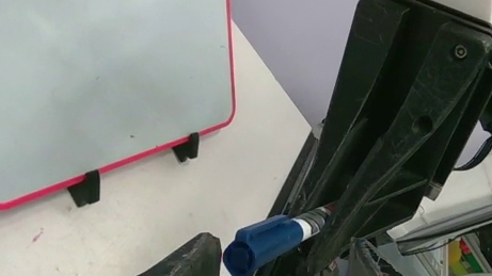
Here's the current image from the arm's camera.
If you ran np.flipud on the photo, which side would the whiteboard @ (x=75, y=26) appear on, left or right?
Left
To set a cup down right next to the whiteboard @ (x=75, y=26), which side of the image should it go on, left or right?
Left
